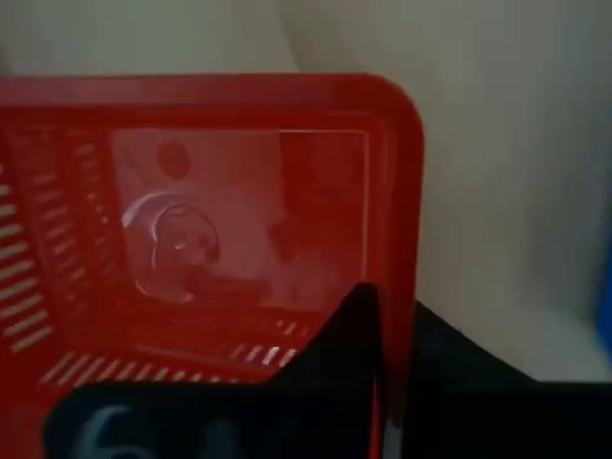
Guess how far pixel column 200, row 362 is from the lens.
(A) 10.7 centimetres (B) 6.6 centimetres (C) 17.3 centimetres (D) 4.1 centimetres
(C) 17.3 centimetres

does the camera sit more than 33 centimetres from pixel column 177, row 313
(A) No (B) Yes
(A) No

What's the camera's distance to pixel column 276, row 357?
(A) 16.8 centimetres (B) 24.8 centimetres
(A) 16.8 centimetres

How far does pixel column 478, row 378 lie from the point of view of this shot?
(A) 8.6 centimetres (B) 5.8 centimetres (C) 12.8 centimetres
(B) 5.8 centimetres

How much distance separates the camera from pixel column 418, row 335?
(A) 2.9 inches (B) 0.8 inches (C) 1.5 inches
(A) 2.9 inches

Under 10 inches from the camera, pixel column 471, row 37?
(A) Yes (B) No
(A) Yes

